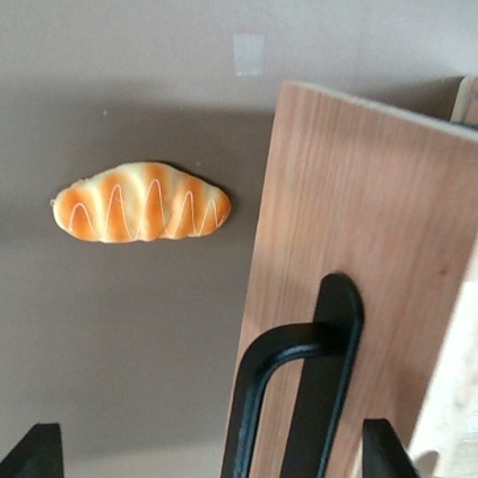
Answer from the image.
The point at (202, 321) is zero centimetres above the tabletop.
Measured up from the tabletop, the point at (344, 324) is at twenty-seven centimetres.
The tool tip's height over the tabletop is twenty-eight centimetres.
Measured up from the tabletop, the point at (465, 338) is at thirty-one centimetres.
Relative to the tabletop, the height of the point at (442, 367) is thirty-one centimetres.
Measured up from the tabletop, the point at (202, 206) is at three centimetres.
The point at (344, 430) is twenty-eight centimetres above the tabletop.
